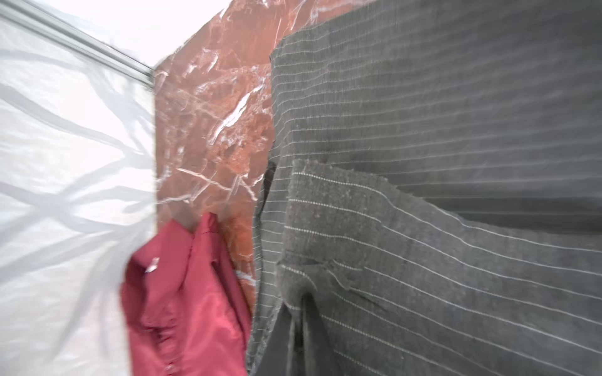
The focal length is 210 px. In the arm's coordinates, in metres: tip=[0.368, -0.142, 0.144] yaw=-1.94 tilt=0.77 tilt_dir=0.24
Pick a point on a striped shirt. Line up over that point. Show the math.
Striped shirt: at (423, 130)
Going straight down, the gripper lands at: (353, 267)
Gap right in the picture ≈ 0.057 m
Gap up in the picture ≈ 0.098 m
Picture right, in the arm's axes = (cos(yaw), sin(yaw)) = (cos(-1.94), sin(-1.94)) = (-0.361, -0.933)
Picture up, in the arm's axes = (-sin(yaw), cos(yaw)) = (0.933, -0.361)
Move = gap right × picture right + gap up × picture up = 0.057 × (-0.361, -0.933) + 0.098 × (0.933, -0.361) = (0.071, -0.089) m
New position = tip + move = (0.368, -0.142) + (0.071, -0.089) = (0.439, -0.231) m
Length of the move = √(0.071² + (-0.089)²) = 0.114 m
Lined up to begin with (within 0.02 m)? 0.114 ≥ 0.02, so no
